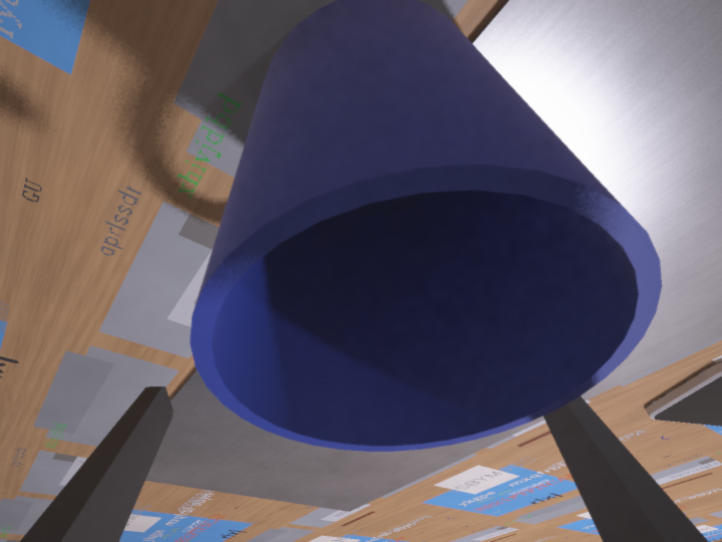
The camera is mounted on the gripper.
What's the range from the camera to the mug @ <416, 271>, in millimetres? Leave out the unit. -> 124
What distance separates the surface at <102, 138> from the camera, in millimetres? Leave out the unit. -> 127
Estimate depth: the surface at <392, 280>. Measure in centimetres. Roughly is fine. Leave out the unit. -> 12
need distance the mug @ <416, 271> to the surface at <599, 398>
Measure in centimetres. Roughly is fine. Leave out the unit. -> 23
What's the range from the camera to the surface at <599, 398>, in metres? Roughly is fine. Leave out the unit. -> 0.28
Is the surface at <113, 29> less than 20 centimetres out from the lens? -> yep
